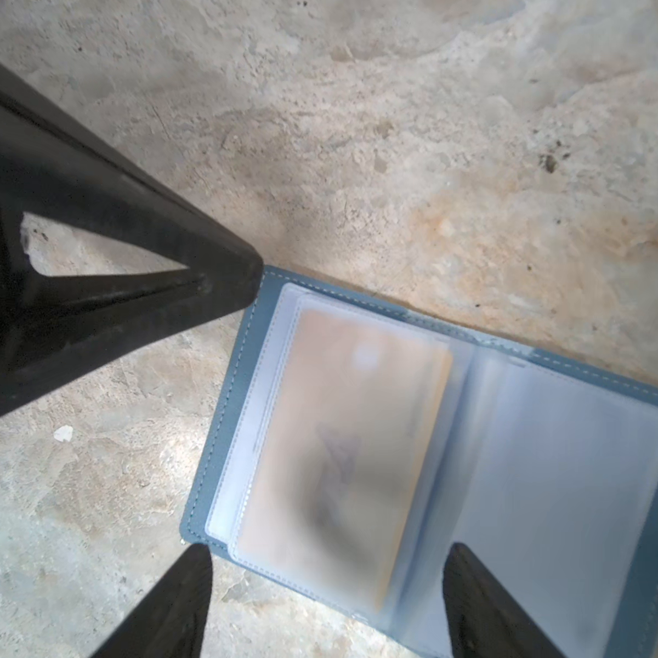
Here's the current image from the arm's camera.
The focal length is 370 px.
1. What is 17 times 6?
102
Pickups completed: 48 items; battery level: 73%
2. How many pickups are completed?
48 items
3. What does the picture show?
It shows an open blue-grey holder with clear sleeves on a mottled stone-like surface, with black gripper parts at the edges.
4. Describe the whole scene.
An open blue-grey holder with stitched edges and clear plastic sleeves lies on a mottled beige and grey stone-like surface. A tan card or paper sits in its left sleeve. A black part with a triangular opening reaches in from the left, and two dark fingertips show at the bottom edge.
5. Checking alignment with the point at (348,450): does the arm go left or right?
right
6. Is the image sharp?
No, it's a bit soft and hazy
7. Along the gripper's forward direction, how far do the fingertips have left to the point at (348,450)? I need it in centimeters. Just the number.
4.1
